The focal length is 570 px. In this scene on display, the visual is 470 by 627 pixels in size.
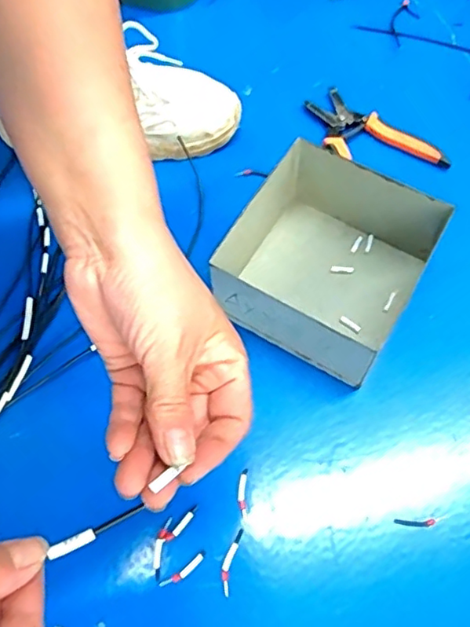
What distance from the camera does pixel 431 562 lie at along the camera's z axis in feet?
1.459

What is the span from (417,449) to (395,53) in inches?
17.98

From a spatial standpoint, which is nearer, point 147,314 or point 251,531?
point 147,314

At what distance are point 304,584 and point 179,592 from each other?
97 millimetres

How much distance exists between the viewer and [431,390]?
1.631 feet

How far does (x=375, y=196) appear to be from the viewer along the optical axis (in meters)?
0.521

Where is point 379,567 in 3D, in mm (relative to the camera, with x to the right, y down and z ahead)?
(115, 201, 447)

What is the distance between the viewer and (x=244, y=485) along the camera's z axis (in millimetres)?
469

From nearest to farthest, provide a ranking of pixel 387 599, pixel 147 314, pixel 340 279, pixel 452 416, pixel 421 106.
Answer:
pixel 147 314, pixel 387 599, pixel 452 416, pixel 340 279, pixel 421 106

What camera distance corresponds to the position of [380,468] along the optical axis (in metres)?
0.472

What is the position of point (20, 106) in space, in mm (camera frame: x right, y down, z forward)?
(-106, -102, 286)

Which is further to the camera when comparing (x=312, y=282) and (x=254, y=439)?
(x=312, y=282)

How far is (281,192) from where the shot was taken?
1.905ft

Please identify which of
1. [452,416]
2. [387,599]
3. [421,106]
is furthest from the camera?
[421,106]

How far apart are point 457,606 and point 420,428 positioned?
0.138 m

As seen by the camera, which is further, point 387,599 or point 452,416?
point 452,416

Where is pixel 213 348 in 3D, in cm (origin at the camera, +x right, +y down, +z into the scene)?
(-1.1, 1.8, 30.0)

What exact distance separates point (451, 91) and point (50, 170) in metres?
0.528

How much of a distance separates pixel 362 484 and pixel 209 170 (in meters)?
0.356

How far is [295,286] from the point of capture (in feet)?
1.831

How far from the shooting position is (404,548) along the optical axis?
17.69 inches

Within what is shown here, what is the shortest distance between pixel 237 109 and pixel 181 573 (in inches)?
17.95

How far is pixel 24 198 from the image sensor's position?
59.6cm
